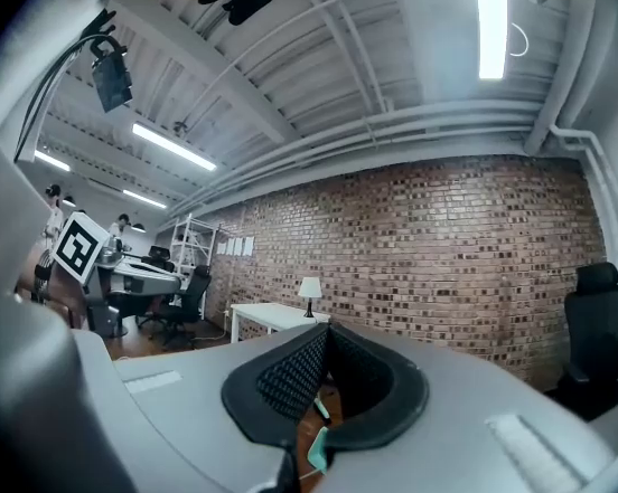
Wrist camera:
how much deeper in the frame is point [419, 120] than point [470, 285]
About 0.25 m.
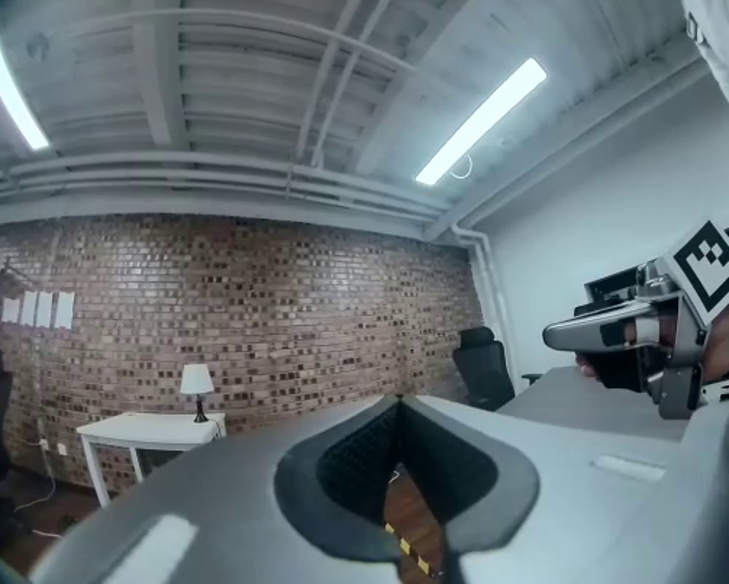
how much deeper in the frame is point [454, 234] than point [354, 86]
About 1.13 m.
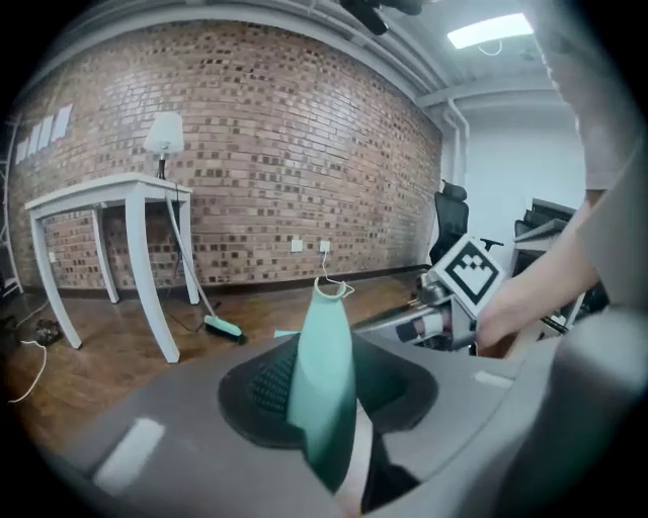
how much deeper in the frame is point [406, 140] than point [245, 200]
About 0.48 m.
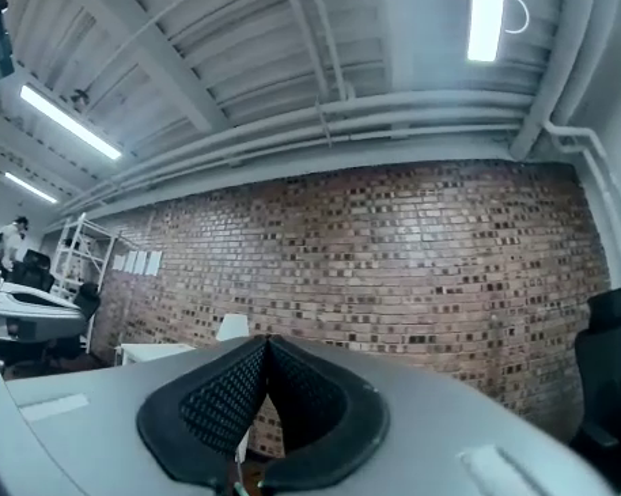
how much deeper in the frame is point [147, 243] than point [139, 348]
About 1.02 m.
